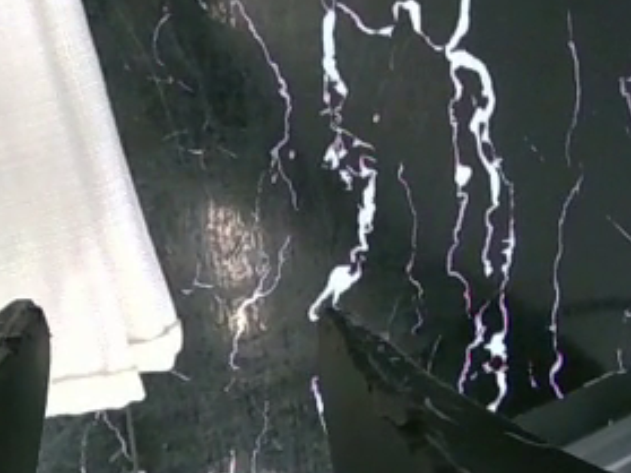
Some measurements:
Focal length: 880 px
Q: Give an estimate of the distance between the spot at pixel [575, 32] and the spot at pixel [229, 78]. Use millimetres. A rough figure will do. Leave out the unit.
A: 137
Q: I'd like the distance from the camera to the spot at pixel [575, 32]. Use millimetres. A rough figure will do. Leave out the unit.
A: 316
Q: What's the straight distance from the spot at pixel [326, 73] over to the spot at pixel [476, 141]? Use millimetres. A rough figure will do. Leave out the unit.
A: 66
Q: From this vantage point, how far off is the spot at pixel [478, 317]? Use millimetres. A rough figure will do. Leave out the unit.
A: 324
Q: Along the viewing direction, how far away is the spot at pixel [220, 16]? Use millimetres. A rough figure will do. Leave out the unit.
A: 237
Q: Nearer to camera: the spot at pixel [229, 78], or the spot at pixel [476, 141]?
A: spot at pixel [229, 78]
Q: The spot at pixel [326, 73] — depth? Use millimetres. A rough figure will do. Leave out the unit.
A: 261
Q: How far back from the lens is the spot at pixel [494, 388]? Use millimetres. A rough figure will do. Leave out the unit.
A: 338
